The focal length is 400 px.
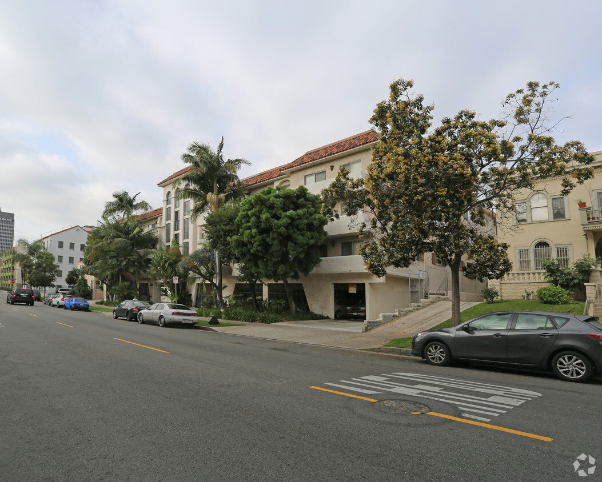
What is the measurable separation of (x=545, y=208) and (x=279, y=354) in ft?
61.5

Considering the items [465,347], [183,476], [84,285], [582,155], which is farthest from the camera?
[84,285]

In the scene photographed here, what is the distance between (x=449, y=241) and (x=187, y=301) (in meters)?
28.0

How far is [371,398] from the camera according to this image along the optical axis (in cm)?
629

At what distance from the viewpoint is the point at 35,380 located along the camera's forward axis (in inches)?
294

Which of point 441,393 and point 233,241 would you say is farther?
point 233,241

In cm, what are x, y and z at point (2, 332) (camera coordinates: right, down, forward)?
(-1136, 347, 1512)

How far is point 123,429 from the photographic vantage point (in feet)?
15.8

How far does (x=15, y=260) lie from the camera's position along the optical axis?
79.2m

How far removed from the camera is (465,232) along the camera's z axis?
12086mm

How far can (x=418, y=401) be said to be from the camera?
20.0 ft

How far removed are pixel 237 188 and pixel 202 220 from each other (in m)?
9.10

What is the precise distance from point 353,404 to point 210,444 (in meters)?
2.42

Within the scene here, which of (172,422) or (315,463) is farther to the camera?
(172,422)

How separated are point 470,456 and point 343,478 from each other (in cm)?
144

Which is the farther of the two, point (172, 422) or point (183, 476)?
point (172, 422)

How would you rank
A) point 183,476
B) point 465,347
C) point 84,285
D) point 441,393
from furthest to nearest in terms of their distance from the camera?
1. point 84,285
2. point 465,347
3. point 441,393
4. point 183,476

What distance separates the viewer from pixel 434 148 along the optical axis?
480 inches

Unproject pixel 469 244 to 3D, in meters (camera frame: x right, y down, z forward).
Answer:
(5.13, 0.11, 12.13)

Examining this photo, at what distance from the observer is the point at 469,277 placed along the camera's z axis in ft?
42.9

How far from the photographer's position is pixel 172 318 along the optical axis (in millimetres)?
20109

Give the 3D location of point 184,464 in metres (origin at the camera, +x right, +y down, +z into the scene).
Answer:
(-1.12, 2.17, 3.85)

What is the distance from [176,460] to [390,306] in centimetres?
2107
